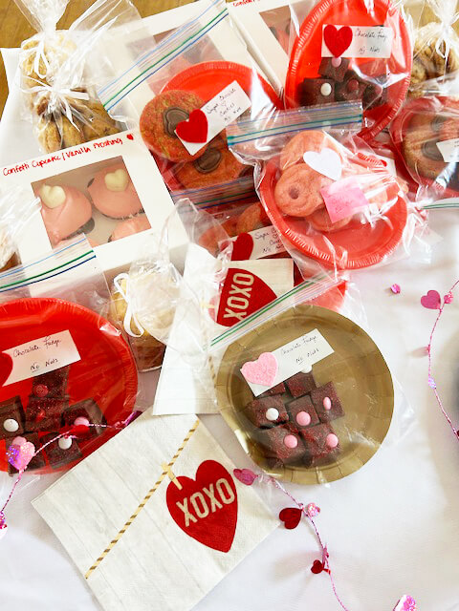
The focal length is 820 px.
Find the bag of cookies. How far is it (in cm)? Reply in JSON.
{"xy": [325, 185], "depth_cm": 82.9}
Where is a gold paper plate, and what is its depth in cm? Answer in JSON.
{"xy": [337, 368], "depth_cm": 79.4}
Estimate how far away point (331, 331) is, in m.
0.81
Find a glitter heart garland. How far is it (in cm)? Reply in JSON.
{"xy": [311, 516], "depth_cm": 75.8}
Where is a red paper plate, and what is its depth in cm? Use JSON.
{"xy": [342, 241], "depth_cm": 85.3}
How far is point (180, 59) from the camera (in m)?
0.93
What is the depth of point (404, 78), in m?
0.90
